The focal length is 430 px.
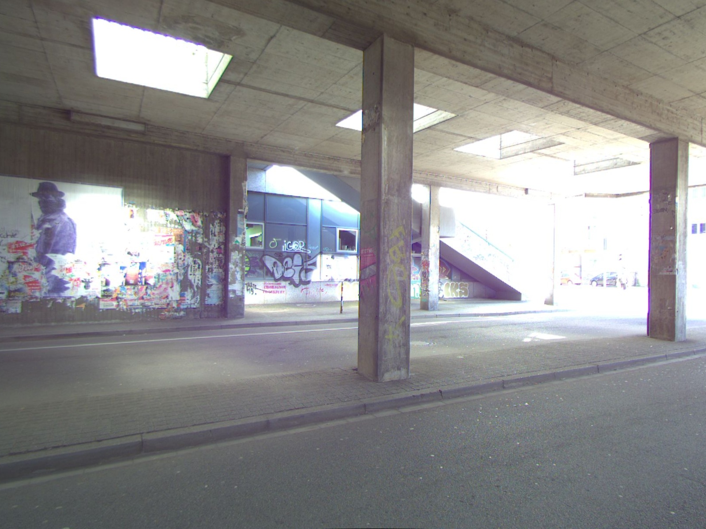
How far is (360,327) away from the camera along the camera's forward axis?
5414 millimetres

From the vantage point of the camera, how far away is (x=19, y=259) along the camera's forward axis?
1044 centimetres

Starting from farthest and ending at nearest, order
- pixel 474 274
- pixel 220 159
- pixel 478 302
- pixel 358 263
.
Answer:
pixel 474 274 > pixel 478 302 > pixel 220 159 > pixel 358 263

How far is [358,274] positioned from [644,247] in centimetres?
733

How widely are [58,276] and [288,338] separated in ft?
20.1

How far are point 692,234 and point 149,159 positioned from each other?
4902cm

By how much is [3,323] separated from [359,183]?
9.50 m

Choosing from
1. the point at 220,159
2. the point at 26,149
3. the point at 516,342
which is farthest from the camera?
the point at 220,159

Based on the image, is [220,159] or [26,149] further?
[220,159]

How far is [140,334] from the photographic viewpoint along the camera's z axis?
9.59 m

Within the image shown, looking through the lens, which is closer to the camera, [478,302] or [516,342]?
[516,342]

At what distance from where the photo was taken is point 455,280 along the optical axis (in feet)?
69.4

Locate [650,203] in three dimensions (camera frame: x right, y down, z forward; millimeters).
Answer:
(6342, -1261, 8918)

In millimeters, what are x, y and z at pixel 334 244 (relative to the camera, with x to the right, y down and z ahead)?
(-758, -791, 17951)

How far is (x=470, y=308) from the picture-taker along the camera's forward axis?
611 inches

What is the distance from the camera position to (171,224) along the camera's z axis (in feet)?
39.1

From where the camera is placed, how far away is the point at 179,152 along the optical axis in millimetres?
11963

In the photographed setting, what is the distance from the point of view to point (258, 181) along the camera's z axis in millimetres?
16477

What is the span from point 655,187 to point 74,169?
13246 mm

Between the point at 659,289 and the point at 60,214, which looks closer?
the point at 659,289

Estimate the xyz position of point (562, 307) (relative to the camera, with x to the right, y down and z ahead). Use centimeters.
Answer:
(888, 172, 1790)

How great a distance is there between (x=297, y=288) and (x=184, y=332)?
7605 millimetres

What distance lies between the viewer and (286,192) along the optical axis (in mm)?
17024
